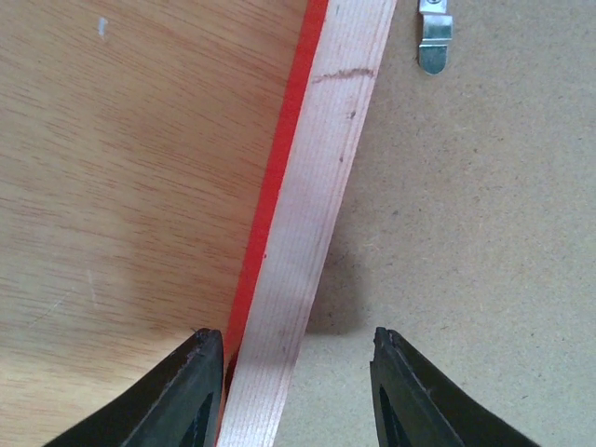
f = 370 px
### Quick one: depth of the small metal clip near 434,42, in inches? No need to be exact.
4

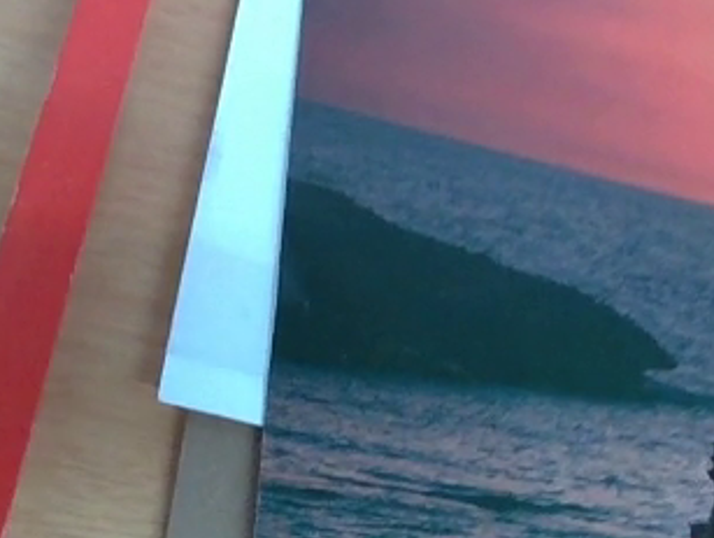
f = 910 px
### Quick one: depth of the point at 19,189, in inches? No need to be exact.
9

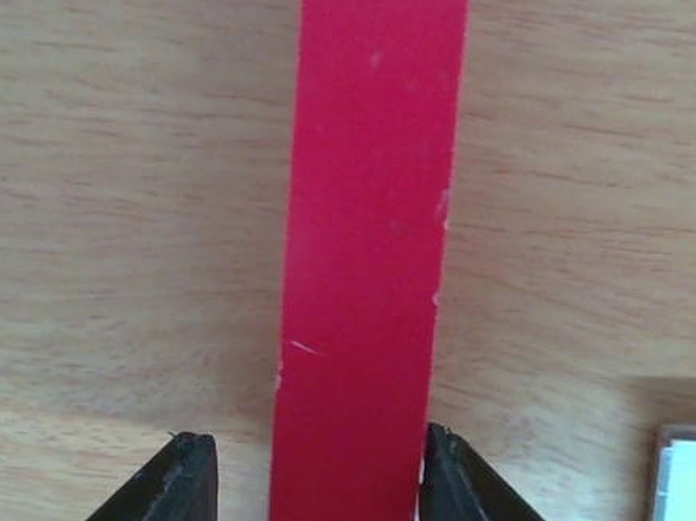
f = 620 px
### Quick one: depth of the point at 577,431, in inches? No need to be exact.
4

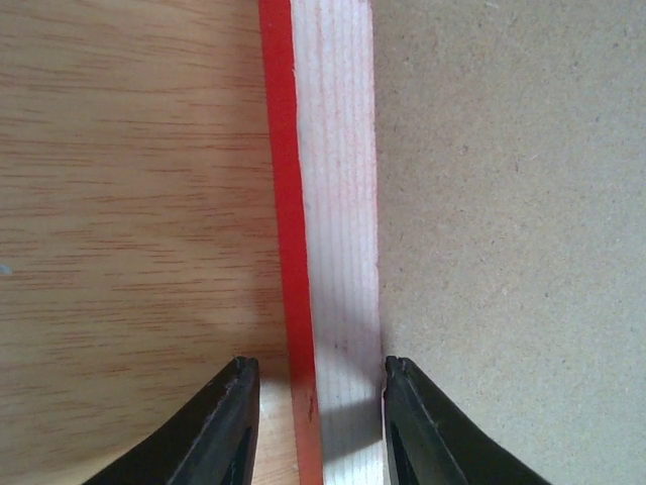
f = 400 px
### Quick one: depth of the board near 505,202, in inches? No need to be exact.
4

